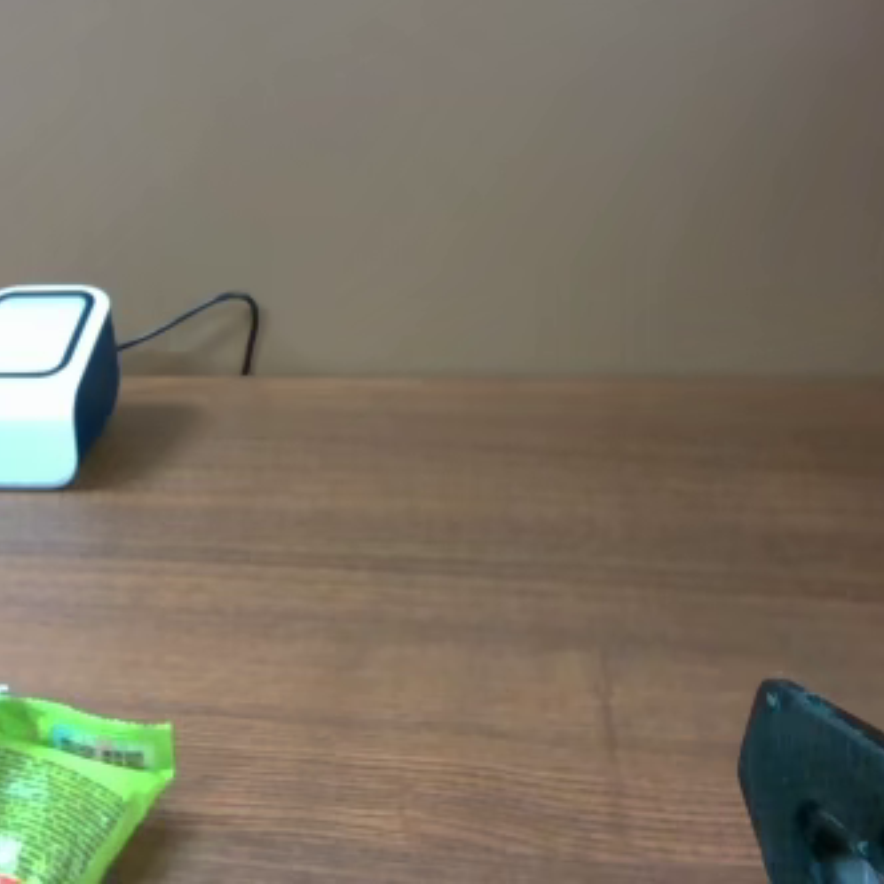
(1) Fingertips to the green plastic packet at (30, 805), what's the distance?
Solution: 8.2 inches
